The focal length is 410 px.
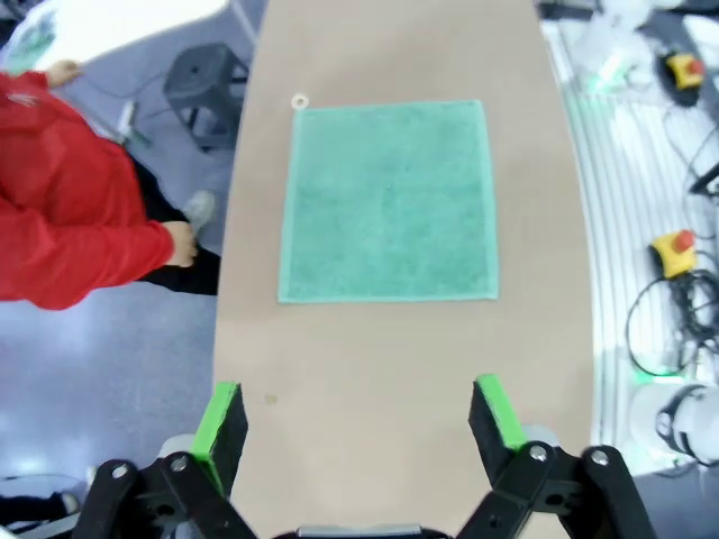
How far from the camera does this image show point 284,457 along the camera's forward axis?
0.58 meters

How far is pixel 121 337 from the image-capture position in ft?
5.42

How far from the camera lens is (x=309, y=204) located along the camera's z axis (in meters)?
0.66

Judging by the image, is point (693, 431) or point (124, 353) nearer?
point (693, 431)

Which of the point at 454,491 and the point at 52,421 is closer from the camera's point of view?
the point at 454,491

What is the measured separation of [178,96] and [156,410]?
51.38 inches

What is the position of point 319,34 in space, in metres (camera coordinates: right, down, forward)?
(-0.080, -0.503, 0.739)

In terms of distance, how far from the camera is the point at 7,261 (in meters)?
0.43

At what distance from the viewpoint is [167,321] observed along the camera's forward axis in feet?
5.36

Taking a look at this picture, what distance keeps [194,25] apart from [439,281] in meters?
2.39

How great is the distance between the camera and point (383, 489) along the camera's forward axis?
550mm

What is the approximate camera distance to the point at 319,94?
70.2 centimetres

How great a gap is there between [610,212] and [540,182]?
24.1 centimetres

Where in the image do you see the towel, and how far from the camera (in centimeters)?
(390, 202), 63.6 centimeters

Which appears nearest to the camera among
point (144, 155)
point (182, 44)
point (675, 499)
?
point (675, 499)

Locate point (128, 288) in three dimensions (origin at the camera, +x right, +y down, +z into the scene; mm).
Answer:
(-1068, 51, 1694)

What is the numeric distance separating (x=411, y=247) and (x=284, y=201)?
0.23 m

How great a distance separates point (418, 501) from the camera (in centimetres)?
53.9
